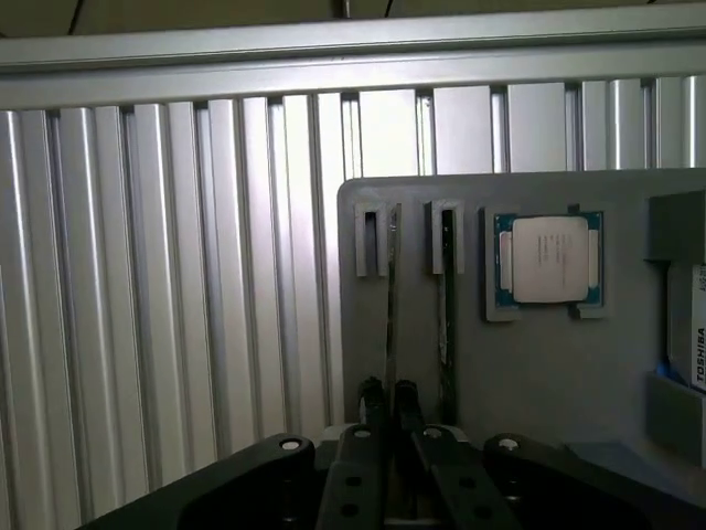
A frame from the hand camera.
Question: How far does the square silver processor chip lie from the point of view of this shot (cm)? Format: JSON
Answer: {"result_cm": 21.4}

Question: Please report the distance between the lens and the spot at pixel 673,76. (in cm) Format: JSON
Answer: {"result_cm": 22.8}

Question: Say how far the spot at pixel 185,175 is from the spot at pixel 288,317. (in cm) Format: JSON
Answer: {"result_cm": 9.4}

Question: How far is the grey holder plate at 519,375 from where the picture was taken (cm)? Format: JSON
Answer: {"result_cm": 23.0}

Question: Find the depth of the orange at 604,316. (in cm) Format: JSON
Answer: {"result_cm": null}

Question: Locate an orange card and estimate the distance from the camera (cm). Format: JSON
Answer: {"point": null, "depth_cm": null}

